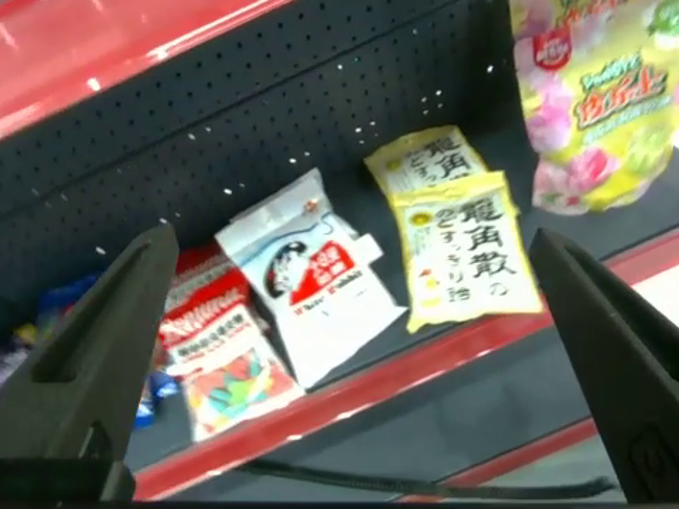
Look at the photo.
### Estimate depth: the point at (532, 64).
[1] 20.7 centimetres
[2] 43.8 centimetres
2

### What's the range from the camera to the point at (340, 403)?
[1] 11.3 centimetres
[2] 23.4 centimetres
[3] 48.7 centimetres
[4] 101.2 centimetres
3

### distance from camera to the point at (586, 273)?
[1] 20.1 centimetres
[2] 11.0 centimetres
2

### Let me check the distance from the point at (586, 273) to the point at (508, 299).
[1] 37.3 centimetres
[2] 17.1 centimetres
1

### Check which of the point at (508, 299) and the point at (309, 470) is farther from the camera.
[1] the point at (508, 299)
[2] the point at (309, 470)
2

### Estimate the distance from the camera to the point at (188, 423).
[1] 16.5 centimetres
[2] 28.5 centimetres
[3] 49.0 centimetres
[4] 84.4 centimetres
3

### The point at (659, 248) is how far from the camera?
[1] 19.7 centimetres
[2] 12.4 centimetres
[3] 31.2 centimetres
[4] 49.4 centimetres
4

